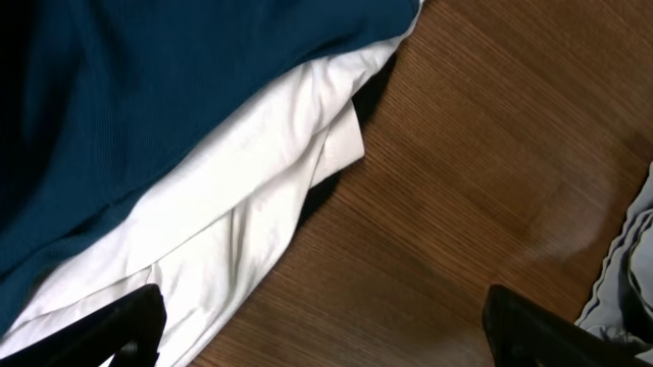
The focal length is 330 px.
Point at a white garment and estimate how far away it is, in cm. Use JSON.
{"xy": [198, 243], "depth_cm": 16.4}
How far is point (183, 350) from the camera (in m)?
0.178
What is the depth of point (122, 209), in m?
0.160
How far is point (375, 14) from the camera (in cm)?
15.9
